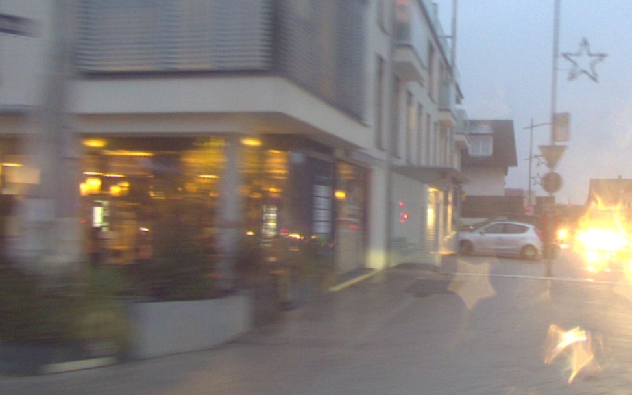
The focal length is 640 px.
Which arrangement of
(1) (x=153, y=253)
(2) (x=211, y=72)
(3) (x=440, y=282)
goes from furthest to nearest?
1. (3) (x=440, y=282)
2. (2) (x=211, y=72)
3. (1) (x=153, y=253)

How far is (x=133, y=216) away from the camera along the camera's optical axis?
11.6 m

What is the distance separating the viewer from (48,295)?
6454 mm

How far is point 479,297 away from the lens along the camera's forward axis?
12226 millimetres

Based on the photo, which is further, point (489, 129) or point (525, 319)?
point (489, 129)

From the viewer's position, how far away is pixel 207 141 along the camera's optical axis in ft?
37.5

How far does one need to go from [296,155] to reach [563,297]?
19.2 ft

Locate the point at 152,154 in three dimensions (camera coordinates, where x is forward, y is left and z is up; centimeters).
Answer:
(1390, 332, 84)

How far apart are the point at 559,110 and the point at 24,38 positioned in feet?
49.1

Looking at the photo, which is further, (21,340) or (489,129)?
(489,129)

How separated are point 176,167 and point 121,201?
1036mm

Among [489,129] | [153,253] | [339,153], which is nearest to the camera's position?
[153,253]

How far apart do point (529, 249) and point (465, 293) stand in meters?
14.0

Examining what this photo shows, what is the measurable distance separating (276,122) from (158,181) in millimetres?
3229

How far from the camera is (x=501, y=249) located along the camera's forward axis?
25871mm

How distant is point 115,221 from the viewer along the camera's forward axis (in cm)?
1151

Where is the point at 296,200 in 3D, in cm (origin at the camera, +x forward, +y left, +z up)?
(1147, 31, -5)

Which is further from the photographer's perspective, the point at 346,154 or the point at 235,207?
the point at 346,154

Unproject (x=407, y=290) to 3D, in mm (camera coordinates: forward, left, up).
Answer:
(13621, -1957, -1902)

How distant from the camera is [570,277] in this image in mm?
16778

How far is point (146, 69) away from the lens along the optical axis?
30.7 ft

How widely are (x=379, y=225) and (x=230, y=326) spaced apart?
987cm

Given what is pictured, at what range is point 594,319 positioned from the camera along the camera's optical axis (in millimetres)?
9246
